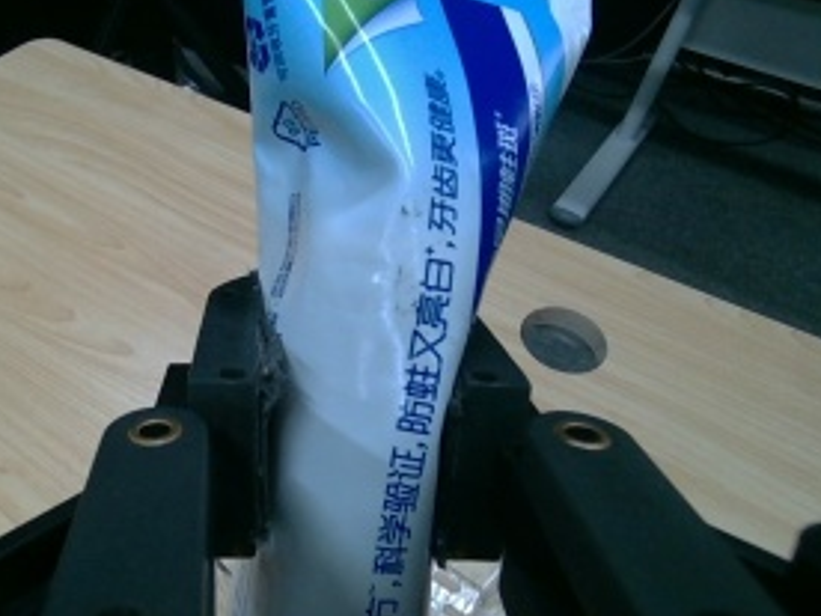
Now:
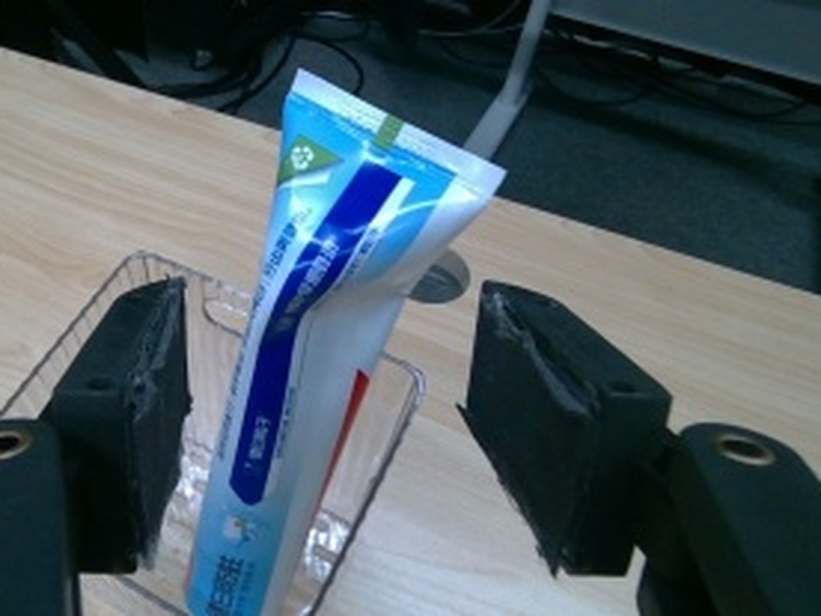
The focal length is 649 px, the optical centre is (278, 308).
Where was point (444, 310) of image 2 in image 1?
[581, 382]
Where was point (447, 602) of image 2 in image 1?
out of view
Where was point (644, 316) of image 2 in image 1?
[792, 409]
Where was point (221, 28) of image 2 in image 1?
hidden
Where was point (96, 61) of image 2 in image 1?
[213, 71]
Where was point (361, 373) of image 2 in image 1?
hidden
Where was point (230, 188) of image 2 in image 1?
hidden
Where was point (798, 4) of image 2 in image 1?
out of view
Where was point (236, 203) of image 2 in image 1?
hidden
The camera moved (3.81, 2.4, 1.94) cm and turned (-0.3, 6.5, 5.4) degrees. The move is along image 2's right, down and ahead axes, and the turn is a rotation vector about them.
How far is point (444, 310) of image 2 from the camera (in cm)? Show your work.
In image 1: (581, 382)
Lens distortion: small
With the camera's turn undone = (581, 382) rotated by (0.3, -6.5, -5.4) degrees = (501, 351)
Shift in x = 501 - 444 = 57 px
Pixels from centre = 501 - 278 = 223 px
Depth = (focal length * move right - pixels from centre * move ahead) / shift = (649 * 3.81 - 223 * 1.94) / 57 = (2472.69 - 432.62) / 57 = 2040.07 / 57 = 35.8 cm
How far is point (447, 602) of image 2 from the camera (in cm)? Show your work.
In image 1: out of view, so can't triangulate
Depth ~ 26.2 cm
